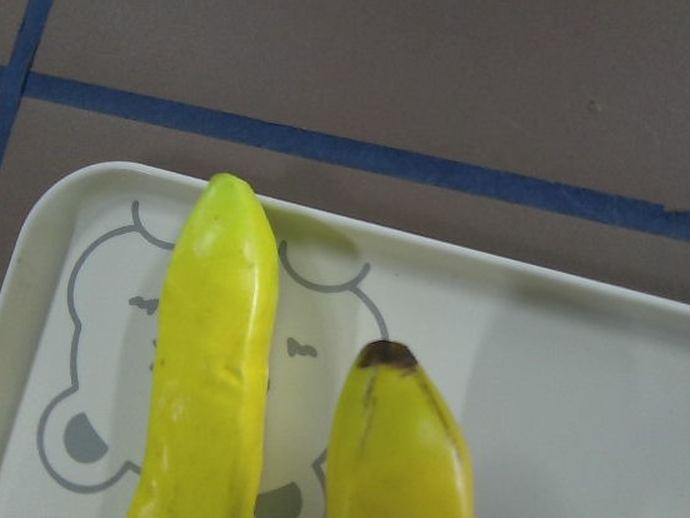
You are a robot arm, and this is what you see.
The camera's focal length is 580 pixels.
**Where along the depth axis is the surface at (186, 401), counting from the camera (inches)? Roughly is fine. Number only.**
6

**Compare the depth of the surface at (248, 411) and the surface at (248, 139); which is closer to the camera?**
surface at (248, 411)

**How far away from the viewer does the surface at (40, 388) sit (inches)? Roughly is fine. Number only.**
8

**Give me the depth of the surface at (463, 41). Report lengths in inches. Roughly is fine. Number only.**
8

**What is the true 3D distance from the surface at (603, 426) to the surface at (463, 41) (inches)? Roughly is fine. Number only.**
5

**How far is the surface at (603, 426) from me, looking through this camera (inches)? Roughly is fine. Number only.**
7

**Please tell me the depth of the surface at (496, 494) as seen from the camera. Report lengths in inches. Roughly is fine. Number only.**
7

